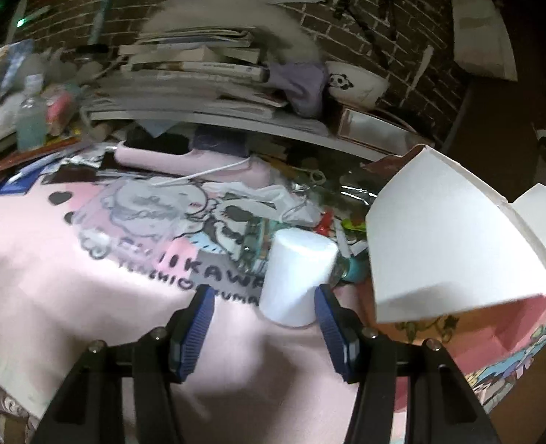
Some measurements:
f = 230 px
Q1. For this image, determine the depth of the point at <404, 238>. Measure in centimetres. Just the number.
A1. 9.5

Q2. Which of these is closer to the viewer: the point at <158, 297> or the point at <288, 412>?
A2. point at <288, 412>

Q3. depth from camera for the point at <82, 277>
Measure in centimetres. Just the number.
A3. 10.8

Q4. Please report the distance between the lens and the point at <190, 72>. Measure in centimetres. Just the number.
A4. 26.8

